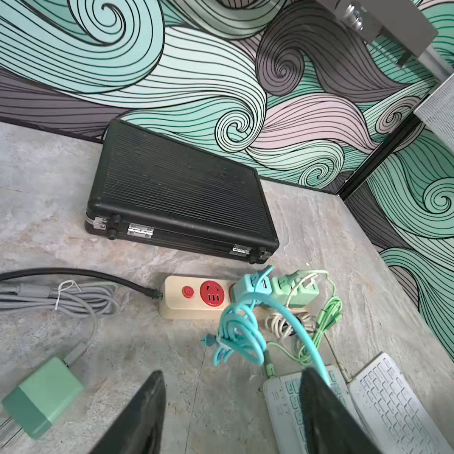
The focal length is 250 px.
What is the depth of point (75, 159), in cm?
42.4
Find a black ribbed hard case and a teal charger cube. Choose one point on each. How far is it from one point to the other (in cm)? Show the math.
Black ribbed hard case: pixel (171, 196), depth ≈ 38.4 cm
Teal charger cube: pixel (42, 396), depth ≈ 21.8 cm
Difference in the image plane ≈ 19.5 cm
Depth difference = 38.4 - 21.8 = 16.6 cm
Distance = √(difference in the image plane² + depth difference²) = √(19.5² + 16.6²) = 25.6 cm
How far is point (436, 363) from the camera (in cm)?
54.2
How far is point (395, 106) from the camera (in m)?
0.698
